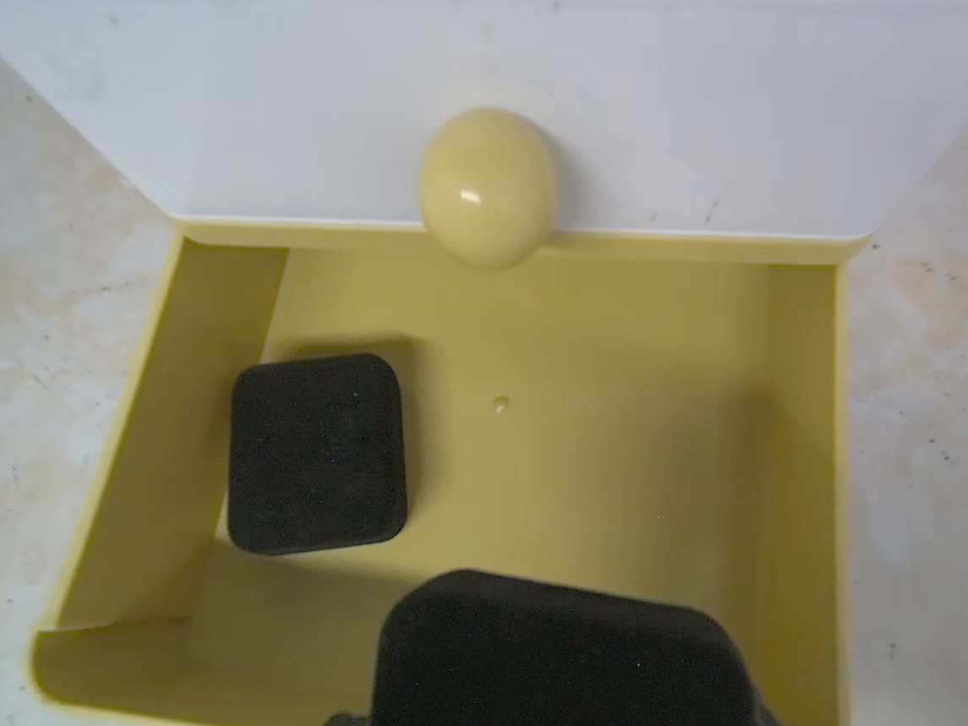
What's the grasp width for the yellow knob? -> 2.7cm
What's the camera's distance to the yellow plastic drawer? -> 20.7cm
From where this photo was taken, how far away is the yellow knob? -> 10.7cm
